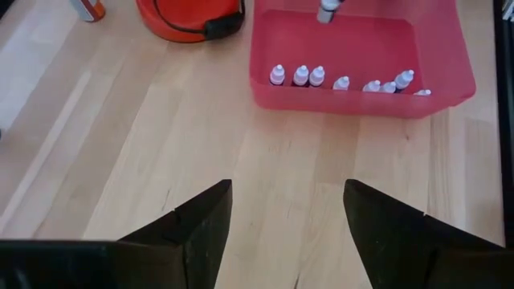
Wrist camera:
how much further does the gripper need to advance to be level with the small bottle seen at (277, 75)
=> 22.8 cm
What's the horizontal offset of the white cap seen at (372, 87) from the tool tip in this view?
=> Right: 12.6 cm
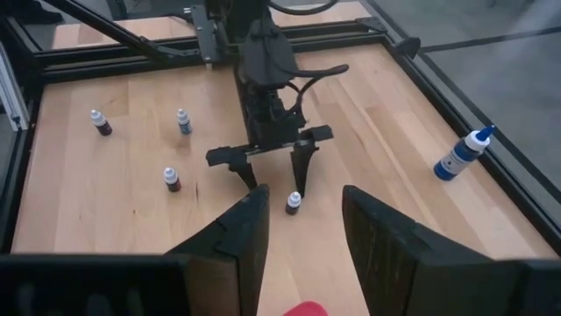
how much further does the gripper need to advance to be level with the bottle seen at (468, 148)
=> 29.4 cm
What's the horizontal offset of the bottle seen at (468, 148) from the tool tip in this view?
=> Right: 26.4 cm
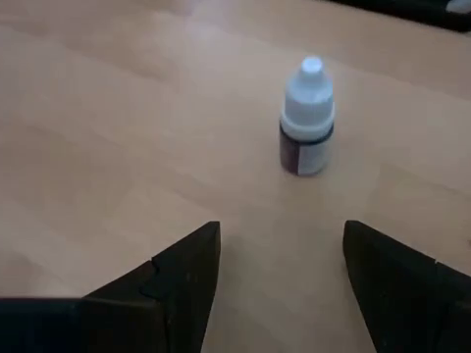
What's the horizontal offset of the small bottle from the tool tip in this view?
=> Right: 0.6 cm
